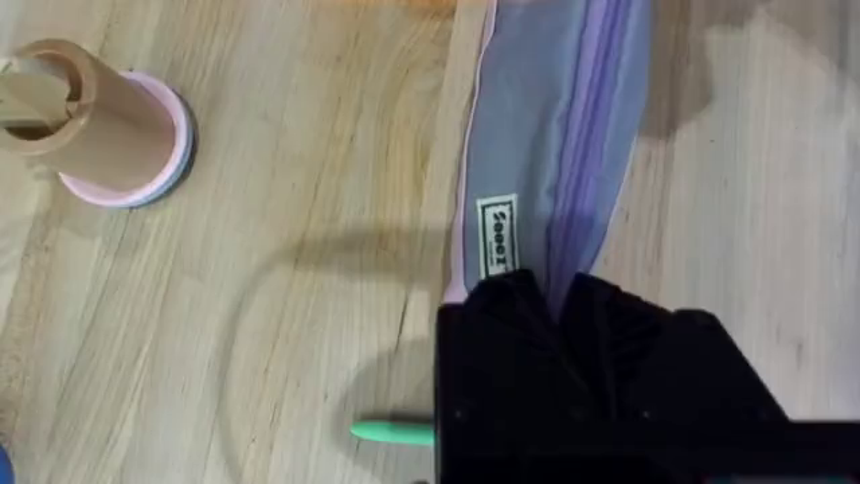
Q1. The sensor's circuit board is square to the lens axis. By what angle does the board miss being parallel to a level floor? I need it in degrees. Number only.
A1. 9

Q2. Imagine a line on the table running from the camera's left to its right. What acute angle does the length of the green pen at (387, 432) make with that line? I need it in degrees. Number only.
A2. 4

